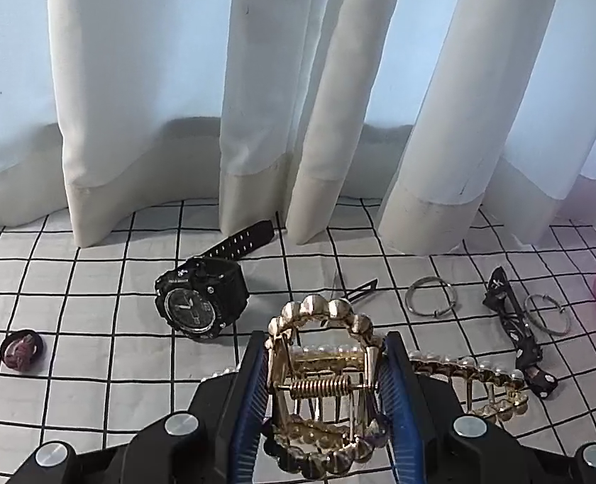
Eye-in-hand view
> Identify whichever of the gold clip at column 326, row 397 and point column 121, row 232 lies farther from the camera.
point column 121, row 232
> I want to know how far point column 277, row 166 is from the camera. In cm, please.
approximately 36.2 cm
> Give me the depth of point column 181, row 480. In cm, please.
approximately 6.8 cm
> Which has the lower depth value, point column 218, row 397 or point column 325, row 19?
point column 218, row 397
> Let me check the distance from point column 538, row 76 to the gold clip at column 326, row 397. In cm, please.
approximately 39.2 cm
> Where along the depth axis is point column 538, row 76, counting from the camera (cm)?
approximately 35.6 cm
